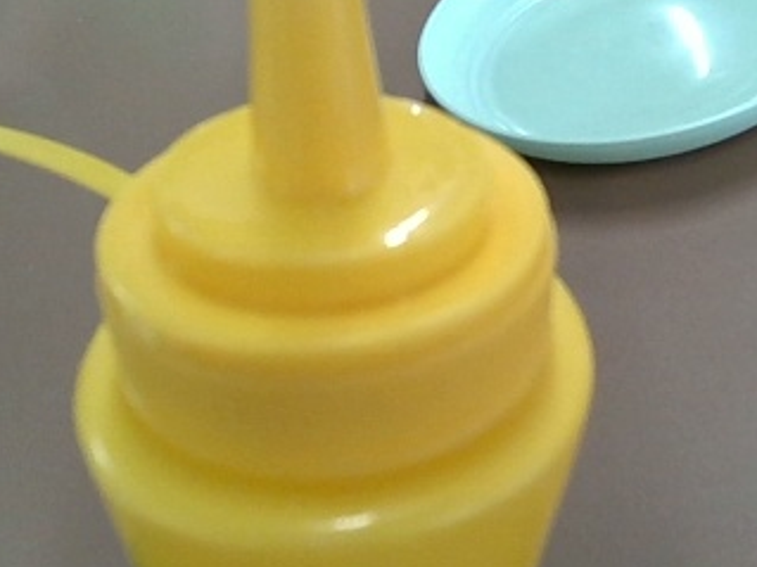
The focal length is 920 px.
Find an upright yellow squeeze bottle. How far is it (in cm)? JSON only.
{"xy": [323, 451], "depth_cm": 7.0}
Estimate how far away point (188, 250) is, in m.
0.07
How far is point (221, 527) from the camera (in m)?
0.07
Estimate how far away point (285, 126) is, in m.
0.07
